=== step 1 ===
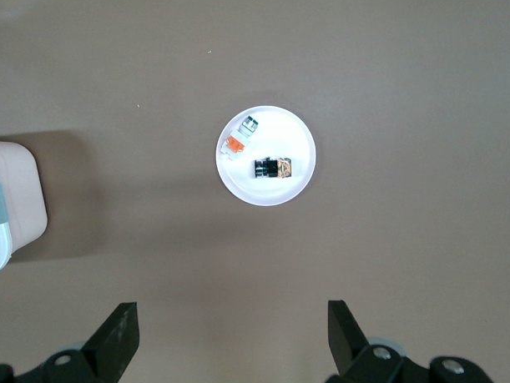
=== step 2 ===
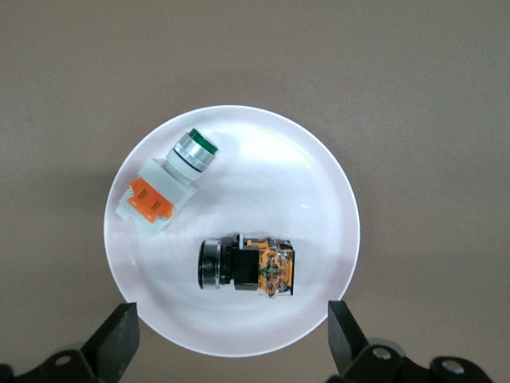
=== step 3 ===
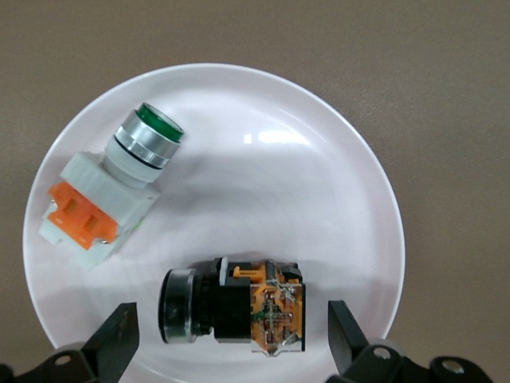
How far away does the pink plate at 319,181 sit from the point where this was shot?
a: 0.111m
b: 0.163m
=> b
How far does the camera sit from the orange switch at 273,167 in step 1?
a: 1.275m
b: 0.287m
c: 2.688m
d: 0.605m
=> d
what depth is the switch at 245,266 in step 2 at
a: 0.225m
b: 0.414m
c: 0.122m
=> a
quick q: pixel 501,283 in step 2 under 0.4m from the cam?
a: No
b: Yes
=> b
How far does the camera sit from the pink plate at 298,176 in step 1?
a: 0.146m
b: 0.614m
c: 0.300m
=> b
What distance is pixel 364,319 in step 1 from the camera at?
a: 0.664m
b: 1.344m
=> a
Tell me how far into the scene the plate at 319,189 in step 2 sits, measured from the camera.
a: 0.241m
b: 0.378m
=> a
